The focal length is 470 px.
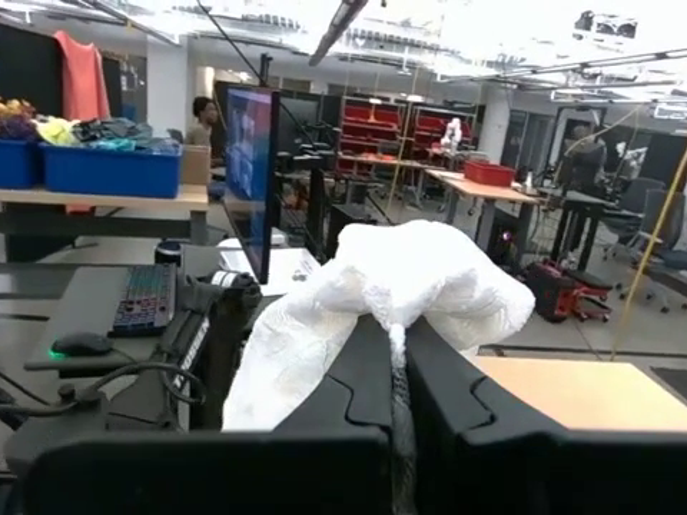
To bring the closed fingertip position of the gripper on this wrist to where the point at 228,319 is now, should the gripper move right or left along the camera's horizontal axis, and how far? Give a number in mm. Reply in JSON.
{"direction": "left", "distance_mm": 152}

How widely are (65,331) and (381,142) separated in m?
5.300

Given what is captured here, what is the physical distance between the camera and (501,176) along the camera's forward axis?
209.29 inches

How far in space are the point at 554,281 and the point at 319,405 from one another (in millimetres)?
4545

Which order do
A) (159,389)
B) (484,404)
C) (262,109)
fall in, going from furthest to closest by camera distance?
(262,109) > (159,389) > (484,404)

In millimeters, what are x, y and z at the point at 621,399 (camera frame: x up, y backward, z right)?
(-387, -1239, 755)

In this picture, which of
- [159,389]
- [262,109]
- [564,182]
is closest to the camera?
[159,389]

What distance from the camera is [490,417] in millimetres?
61

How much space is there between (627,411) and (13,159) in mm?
2441

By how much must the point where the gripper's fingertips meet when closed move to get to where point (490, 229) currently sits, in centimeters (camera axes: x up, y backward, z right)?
(33.1, -506.7, 162.9)

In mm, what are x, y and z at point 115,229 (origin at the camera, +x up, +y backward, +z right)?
(159, -2657, -1303)

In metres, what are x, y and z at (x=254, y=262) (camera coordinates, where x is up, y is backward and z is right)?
(-0.013, -1.199, -0.230)

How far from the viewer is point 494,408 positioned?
6.3cm

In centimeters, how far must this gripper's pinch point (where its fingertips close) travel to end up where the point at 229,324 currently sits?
48.7

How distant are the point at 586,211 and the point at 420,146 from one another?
7.343ft

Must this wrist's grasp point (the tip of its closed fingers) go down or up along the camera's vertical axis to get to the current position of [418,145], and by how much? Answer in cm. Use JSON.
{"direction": "up", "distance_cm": 148.3}

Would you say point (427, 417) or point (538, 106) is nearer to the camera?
point (427, 417)

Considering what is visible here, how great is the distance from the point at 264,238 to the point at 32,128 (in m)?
1.596

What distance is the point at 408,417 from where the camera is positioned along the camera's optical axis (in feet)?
0.283

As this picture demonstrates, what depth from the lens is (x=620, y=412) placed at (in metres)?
1.175

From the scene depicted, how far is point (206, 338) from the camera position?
55.0 cm

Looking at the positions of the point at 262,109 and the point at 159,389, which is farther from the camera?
the point at 262,109

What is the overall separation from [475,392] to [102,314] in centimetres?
136.7

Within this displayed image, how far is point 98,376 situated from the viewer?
3.513ft

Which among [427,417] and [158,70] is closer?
[427,417]

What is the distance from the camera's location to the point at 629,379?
4.456 feet

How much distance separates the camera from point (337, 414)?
62 millimetres
